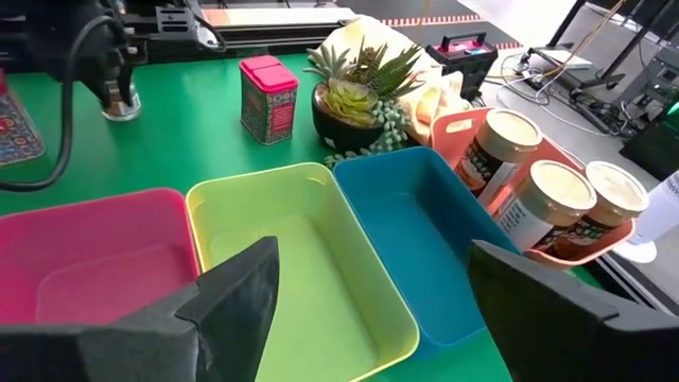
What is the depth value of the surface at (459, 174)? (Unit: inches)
15.4 inches

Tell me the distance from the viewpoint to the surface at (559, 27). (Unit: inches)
117.4 inches

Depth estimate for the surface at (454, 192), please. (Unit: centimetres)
35.8 centimetres

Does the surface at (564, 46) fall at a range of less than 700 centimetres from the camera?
yes

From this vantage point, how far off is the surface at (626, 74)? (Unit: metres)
2.719 metres

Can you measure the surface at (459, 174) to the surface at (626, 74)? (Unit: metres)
3.262 metres

